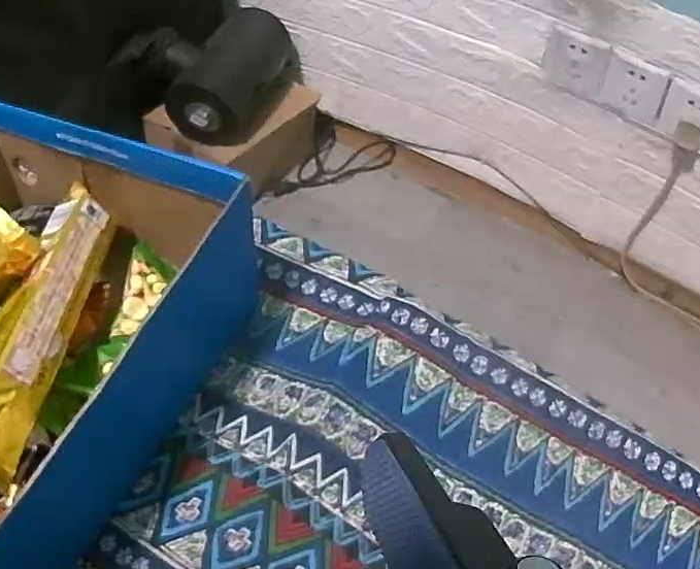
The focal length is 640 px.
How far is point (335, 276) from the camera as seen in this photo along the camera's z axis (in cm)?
42.0

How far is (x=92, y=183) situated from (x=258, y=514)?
9.32 inches

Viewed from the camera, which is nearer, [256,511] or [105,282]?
[256,511]

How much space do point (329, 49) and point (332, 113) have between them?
0.126 metres

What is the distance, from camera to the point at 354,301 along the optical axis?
0.410 meters

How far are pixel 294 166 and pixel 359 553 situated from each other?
2.568 feet

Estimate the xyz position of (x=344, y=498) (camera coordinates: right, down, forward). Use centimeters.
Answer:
(0.1, 11.4, 33.1)

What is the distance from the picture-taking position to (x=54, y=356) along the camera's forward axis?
0.280 m

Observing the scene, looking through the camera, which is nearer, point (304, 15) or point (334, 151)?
point (304, 15)

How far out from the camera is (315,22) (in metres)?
0.928

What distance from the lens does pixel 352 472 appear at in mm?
338

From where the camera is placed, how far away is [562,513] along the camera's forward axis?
0.345 m

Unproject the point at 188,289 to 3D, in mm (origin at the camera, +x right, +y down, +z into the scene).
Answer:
(-78, 2, 302)

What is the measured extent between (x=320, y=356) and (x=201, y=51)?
2.113ft

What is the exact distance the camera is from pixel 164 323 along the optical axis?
28.8 cm

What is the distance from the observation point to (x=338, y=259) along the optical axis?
16.91 inches

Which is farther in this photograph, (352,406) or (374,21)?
(374,21)
